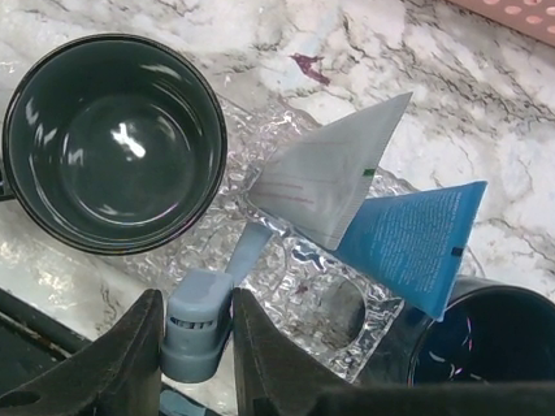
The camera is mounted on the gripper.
Prompt: Which word, left or right, makes 'the near-black mug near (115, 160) is not to the ___ of the gripper' true from the camera's view?
Response: Right

Prompt: Suppose a fan blew on the near-black mug from the side that faces the centre of the picture. Which way would it get pushed, right or left?
Response: Left

